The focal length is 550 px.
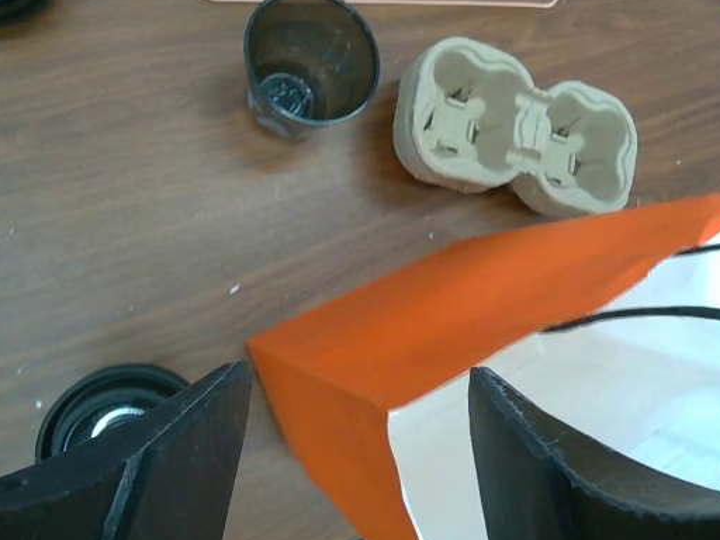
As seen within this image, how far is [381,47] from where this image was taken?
47.1cm

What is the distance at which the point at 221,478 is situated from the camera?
0.118 m

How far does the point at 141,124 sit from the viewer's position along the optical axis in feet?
1.333

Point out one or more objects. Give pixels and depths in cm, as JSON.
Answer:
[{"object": "cardboard cup carrier", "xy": [518, 137], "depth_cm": 43.0}, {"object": "empty dark cup", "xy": [311, 59], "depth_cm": 42.1}]

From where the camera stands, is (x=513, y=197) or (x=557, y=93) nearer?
(x=557, y=93)

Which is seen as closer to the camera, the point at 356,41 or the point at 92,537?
the point at 92,537

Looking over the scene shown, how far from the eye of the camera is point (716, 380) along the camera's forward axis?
293mm

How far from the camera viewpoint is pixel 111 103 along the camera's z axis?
40.1 centimetres

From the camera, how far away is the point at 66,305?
38.5cm

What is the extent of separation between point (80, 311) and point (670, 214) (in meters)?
0.379

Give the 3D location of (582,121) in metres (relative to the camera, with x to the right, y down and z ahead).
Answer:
(0.196, -0.130, 0.473)

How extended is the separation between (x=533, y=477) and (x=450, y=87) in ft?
1.334

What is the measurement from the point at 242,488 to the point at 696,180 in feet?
1.857

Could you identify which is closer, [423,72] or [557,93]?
[423,72]

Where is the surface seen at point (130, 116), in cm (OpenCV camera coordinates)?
(-16.6, -11.1, 40.4)

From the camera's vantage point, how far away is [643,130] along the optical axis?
0.569m

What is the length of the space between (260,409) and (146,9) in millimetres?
311

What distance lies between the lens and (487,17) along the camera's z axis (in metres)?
0.508
